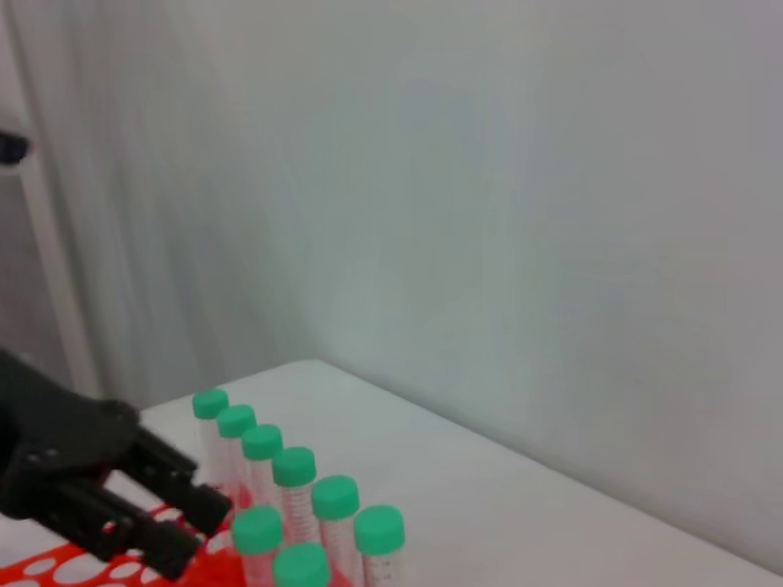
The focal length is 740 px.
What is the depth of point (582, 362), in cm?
48.0
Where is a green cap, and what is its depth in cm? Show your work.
Location: (379, 528)
Edges: (355, 533), (403, 527)
Size in pixels = √((403 − 355)² + (533 − 527)²) = 48 px
Real size ≈ 1.9 cm
Depth = focal length × real size ÷ size in pixels = 740 × 1.9 ÷ 48 = 29.3 cm
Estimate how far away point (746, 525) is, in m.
0.41
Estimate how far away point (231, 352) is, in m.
0.93
